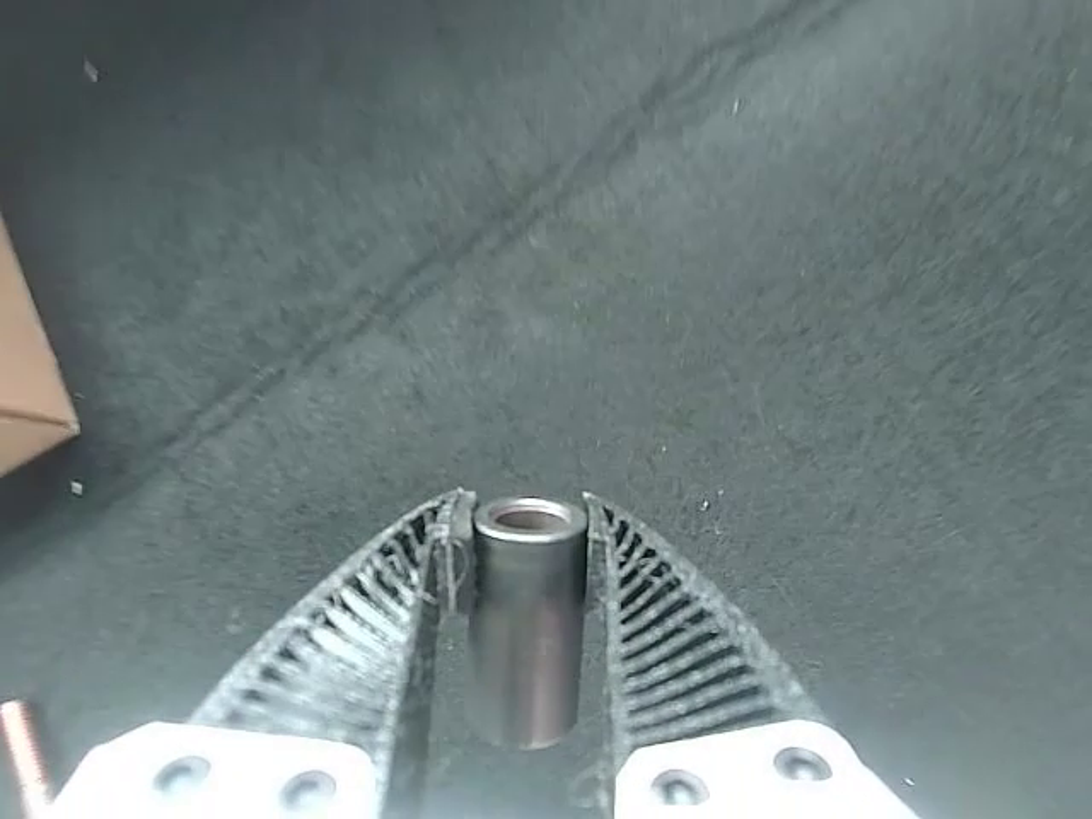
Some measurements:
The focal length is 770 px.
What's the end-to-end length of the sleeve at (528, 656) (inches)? 1.6 inches
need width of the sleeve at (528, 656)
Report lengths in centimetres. 1.8 centimetres
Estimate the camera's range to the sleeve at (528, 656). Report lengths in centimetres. 12.2 centimetres
